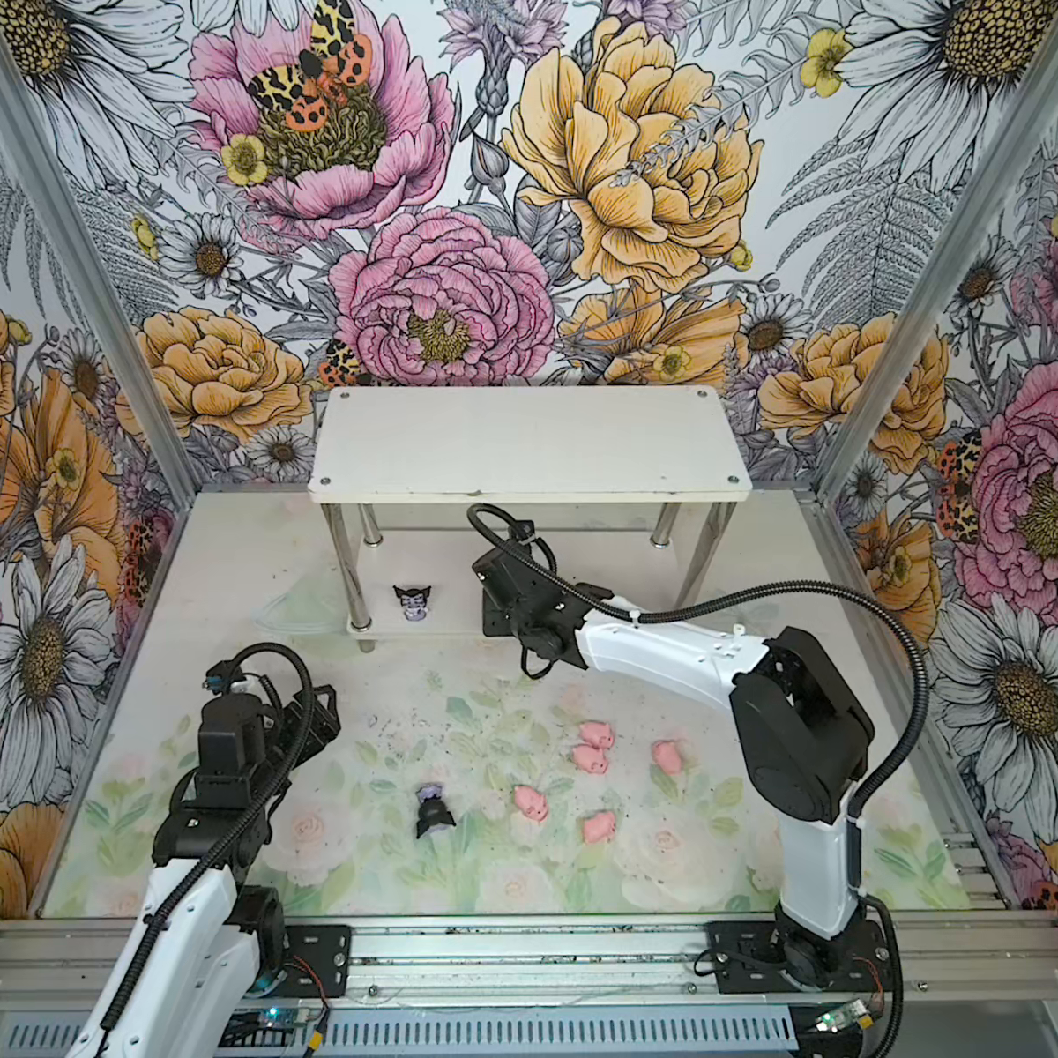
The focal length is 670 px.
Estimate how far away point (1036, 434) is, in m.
0.817
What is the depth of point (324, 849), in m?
0.831
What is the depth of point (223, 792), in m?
0.631
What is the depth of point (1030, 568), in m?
0.833
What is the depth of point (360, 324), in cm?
101.5
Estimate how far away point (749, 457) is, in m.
1.235
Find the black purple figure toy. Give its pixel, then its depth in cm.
(432, 812), 83.8 cm
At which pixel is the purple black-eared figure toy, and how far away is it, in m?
(414, 602), 0.927 m
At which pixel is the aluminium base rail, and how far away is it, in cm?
(458, 958), 76.7 cm
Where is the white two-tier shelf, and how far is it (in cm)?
(370, 450), 79.6 cm
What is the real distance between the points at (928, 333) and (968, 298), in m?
0.077
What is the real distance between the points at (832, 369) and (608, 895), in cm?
87.4
